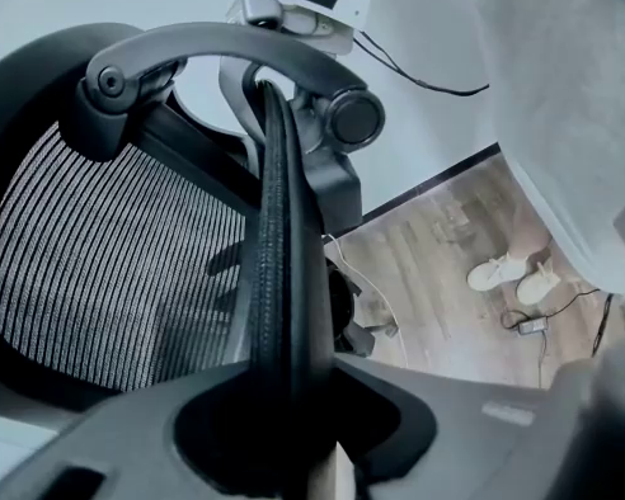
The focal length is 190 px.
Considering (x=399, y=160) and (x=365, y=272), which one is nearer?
(x=399, y=160)

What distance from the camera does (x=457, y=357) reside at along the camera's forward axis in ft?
2.147

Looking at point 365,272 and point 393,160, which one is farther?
point 365,272

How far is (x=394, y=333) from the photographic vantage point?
862mm

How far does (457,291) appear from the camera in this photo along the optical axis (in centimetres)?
75.7

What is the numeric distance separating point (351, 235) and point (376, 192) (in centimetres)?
32.8

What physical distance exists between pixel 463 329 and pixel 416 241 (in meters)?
0.477

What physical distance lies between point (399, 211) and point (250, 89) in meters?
1.075

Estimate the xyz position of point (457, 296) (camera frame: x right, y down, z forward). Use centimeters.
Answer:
(65.8, 19.5, 75.1)

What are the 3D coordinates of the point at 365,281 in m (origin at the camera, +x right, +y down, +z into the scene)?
(0.296, 0.171, 1.053)

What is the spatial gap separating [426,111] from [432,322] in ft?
2.964

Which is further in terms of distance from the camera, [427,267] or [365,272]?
[365,272]

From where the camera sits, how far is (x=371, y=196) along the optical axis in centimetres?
99.7

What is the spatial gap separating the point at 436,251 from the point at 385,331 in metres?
0.467

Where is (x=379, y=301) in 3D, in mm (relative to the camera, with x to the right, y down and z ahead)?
(352, 265, 965)

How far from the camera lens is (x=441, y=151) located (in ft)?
2.659

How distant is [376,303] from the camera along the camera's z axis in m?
0.970

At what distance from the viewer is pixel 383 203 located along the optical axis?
3.464ft

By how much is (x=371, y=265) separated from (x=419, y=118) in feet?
2.465

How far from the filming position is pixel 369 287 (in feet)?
3.372

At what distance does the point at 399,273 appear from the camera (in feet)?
3.131
